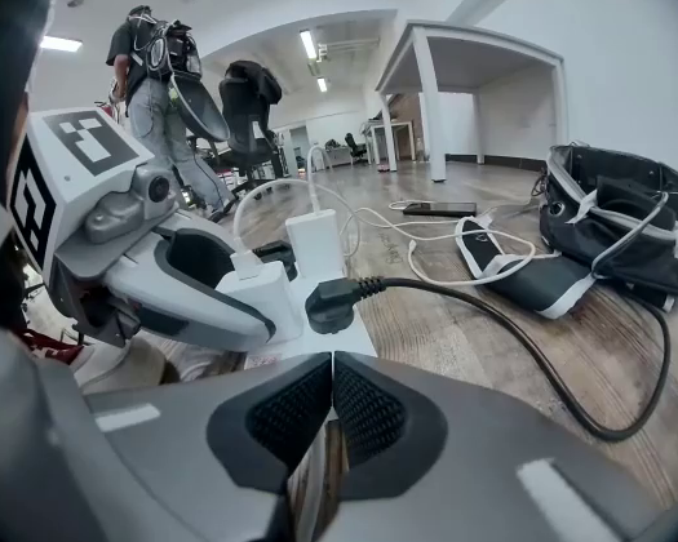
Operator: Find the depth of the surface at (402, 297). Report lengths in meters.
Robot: 0.20m
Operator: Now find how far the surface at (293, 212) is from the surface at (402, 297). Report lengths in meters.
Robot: 0.62m
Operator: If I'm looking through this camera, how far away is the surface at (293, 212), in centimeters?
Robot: 71cm
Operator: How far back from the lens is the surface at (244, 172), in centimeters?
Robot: 160cm
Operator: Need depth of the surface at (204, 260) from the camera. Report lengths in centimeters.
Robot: 14cm
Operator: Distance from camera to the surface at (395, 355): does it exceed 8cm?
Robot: yes
